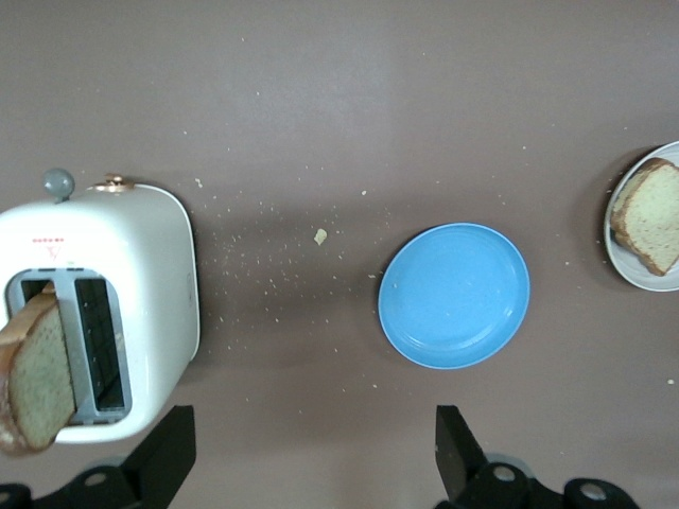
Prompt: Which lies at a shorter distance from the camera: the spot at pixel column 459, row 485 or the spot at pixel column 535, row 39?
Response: the spot at pixel column 459, row 485

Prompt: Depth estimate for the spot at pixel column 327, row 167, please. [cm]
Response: 49.1 cm

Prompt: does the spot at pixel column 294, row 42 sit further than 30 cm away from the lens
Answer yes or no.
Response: yes

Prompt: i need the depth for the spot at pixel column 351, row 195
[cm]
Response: 50.2 cm

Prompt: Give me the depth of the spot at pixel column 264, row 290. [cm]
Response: 52.4 cm

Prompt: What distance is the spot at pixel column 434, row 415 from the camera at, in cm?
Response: 59.7 cm

